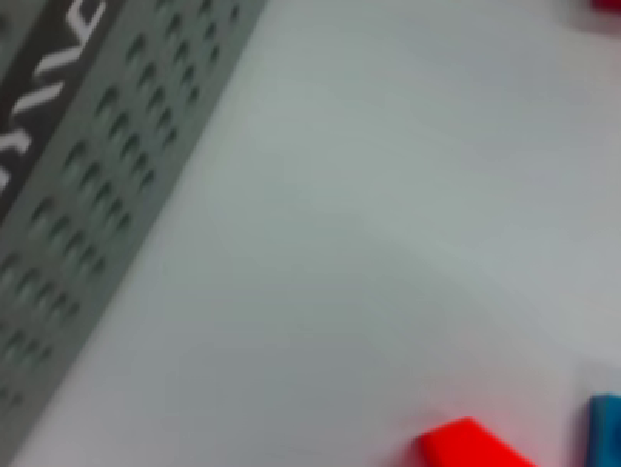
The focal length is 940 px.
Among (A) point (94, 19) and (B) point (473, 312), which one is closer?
(A) point (94, 19)

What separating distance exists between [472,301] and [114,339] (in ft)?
0.277

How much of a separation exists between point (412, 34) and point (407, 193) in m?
0.042

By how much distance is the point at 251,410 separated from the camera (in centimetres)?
21.5

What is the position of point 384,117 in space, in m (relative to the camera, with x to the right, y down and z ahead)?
(0.018, -0.029, 0.235)

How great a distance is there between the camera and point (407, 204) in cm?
22.9

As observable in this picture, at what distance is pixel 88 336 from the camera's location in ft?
0.684

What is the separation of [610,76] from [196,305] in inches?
4.61

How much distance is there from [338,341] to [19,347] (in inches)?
3.20

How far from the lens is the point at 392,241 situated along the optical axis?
0.743ft

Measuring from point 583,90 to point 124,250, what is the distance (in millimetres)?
121

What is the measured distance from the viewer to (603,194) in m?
0.232

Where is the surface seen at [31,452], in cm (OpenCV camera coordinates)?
(-6.3, 5.0, 21.0)

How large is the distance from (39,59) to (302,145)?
116 mm

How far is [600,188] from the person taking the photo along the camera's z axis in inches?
9.13

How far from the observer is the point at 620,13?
9.61 inches

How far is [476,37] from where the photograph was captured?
0.790 feet

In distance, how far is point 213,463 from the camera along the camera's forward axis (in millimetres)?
212

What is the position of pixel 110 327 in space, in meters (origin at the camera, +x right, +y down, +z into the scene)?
(-0.047, 0.022, 0.218)

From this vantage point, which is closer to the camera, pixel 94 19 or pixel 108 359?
pixel 94 19
